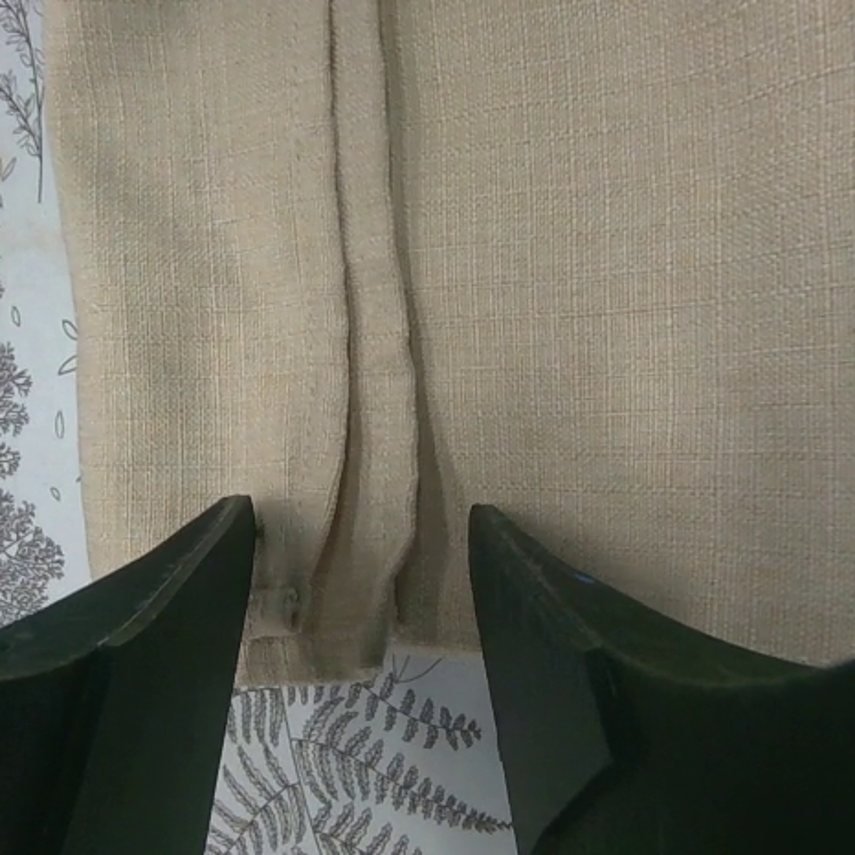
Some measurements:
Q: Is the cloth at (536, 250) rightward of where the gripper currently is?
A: Yes
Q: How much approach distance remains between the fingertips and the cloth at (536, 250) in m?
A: 0.041
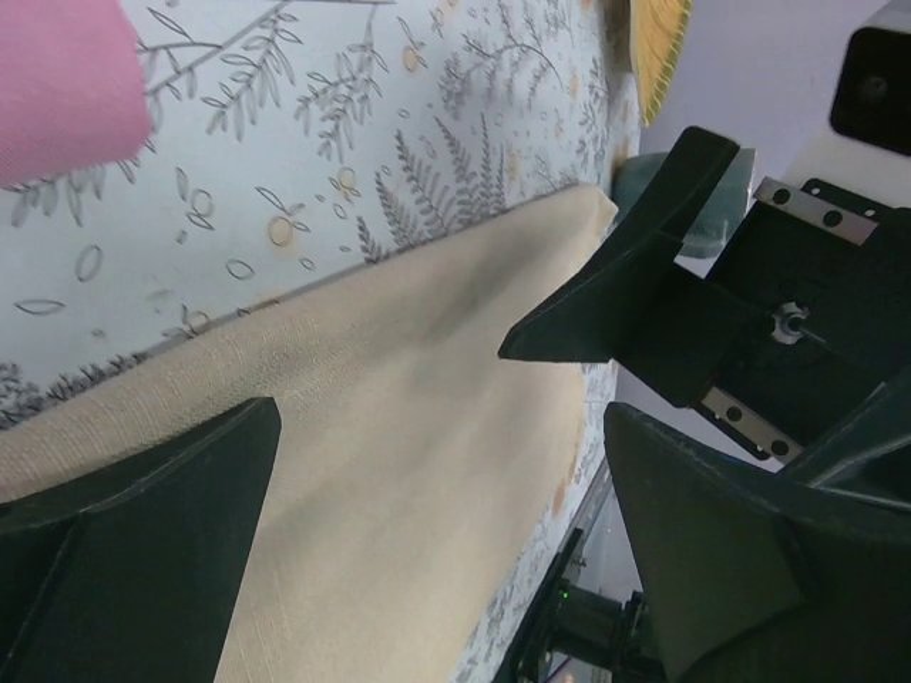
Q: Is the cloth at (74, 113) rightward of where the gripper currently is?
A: No
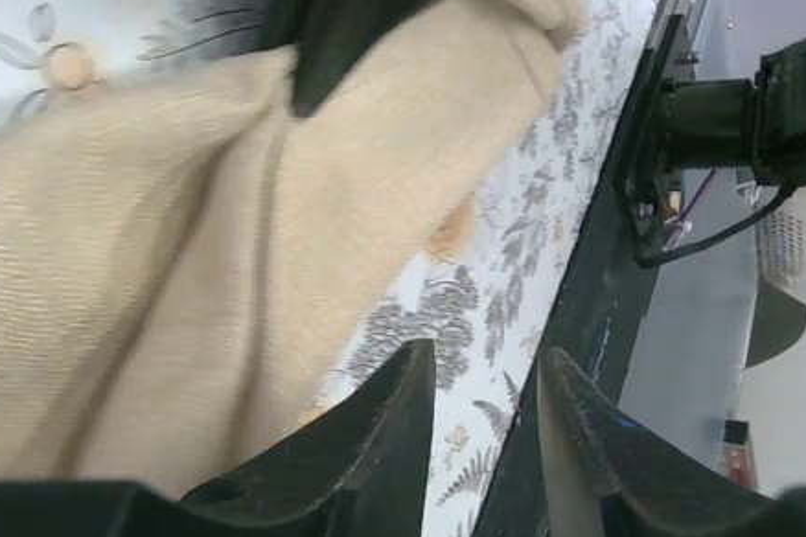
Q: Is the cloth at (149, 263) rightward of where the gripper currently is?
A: No
